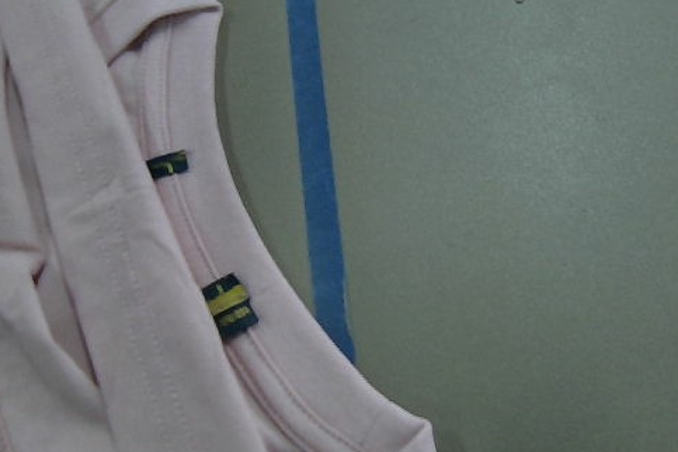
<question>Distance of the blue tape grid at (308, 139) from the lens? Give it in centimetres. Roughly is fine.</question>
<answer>21 centimetres</answer>
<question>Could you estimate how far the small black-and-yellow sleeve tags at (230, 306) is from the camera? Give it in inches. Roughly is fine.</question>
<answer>7 inches</answer>
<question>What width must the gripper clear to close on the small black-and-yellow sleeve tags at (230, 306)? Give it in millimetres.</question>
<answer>12 millimetres</answer>
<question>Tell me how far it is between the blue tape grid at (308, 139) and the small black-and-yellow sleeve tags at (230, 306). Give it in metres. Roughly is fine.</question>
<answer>0.06 metres</answer>
